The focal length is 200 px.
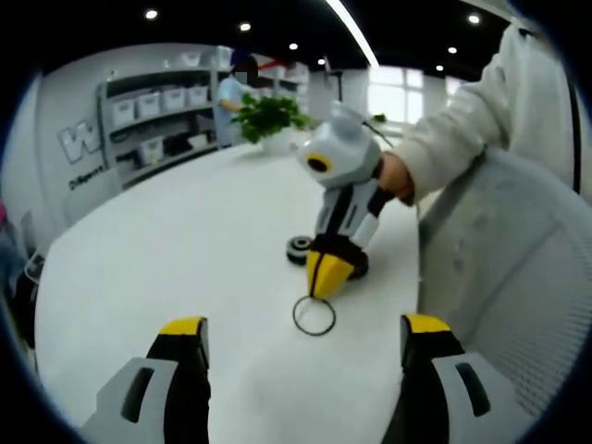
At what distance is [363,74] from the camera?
362.8 centimetres

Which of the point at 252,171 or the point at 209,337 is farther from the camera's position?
the point at 252,171

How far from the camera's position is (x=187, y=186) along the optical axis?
0.585 metres

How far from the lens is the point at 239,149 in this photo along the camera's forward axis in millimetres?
1177

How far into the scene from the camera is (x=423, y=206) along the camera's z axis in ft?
1.225

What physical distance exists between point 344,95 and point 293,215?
16.848 ft

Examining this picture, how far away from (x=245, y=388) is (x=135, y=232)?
42.5cm

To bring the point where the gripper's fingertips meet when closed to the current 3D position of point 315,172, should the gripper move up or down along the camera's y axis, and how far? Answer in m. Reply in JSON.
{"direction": "up", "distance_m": 0.117}

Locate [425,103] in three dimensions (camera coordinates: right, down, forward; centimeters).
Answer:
(291.5, -291.9, 325.0)

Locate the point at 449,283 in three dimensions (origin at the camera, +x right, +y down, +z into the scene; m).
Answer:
(0.182, 0.069, 0.184)

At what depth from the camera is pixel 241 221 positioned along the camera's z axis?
0.352 meters

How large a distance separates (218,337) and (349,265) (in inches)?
5.84

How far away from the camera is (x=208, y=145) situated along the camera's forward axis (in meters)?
2.197

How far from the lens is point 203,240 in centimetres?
30.3

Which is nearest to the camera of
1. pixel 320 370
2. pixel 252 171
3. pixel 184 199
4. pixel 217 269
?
pixel 320 370

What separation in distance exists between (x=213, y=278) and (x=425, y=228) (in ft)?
1.174

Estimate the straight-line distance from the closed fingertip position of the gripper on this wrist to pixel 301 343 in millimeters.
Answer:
63

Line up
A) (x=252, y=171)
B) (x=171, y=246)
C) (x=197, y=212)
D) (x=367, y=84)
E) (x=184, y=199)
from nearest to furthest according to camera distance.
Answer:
(x=171, y=246)
(x=197, y=212)
(x=184, y=199)
(x=252, y=171)
(x=367, y=84)

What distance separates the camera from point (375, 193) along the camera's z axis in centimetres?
17.8

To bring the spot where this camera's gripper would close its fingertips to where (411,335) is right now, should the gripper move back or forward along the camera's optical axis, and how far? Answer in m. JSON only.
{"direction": "back", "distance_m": 0.037}

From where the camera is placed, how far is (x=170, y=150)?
189.0 centimetres

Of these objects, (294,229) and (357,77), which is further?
(357,77)

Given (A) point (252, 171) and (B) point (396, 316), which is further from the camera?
(A) point (252, 171)

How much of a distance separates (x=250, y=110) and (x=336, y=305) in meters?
0.856

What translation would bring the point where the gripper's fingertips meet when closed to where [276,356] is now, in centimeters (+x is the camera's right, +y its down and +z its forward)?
(-2.5, 5.6, 3.1)

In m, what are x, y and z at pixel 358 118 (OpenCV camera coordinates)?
(0.055, -0.104, 0.162)

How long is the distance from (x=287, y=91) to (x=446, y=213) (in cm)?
414.0
